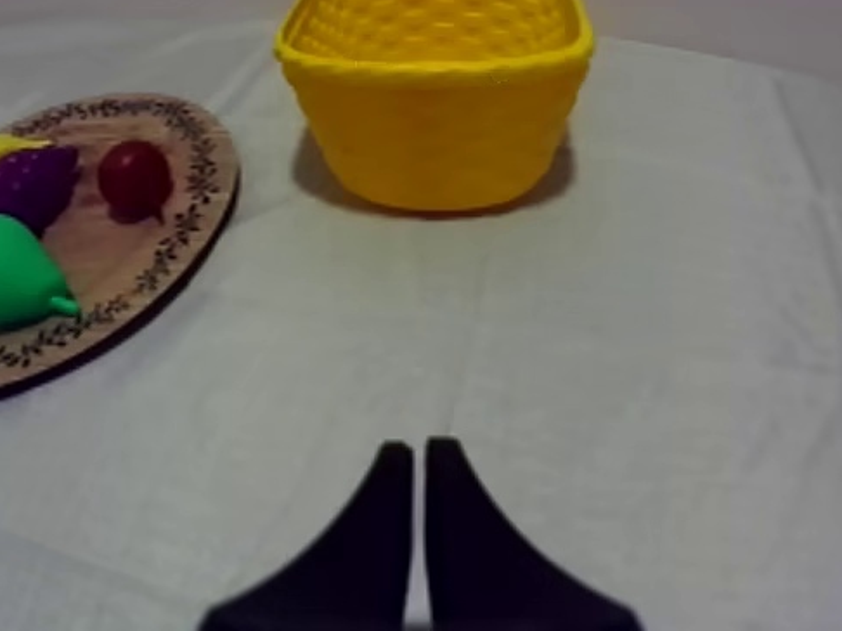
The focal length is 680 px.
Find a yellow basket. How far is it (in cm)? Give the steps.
Location: (435, 127)
Edge pixels: (297, 95), (576, 95)
Size in the image = 576 - 297 = 279 px
Physical size ≈ 15.2 cm
Distance = focal length * physical size / size in the image = 680 * 15.2 / 279 = 37.0 cm
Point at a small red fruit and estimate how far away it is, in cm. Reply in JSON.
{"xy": [132, 169], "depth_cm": 37.6}
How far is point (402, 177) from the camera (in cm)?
37.7
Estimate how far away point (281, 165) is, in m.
0.439
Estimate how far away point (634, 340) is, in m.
0.337
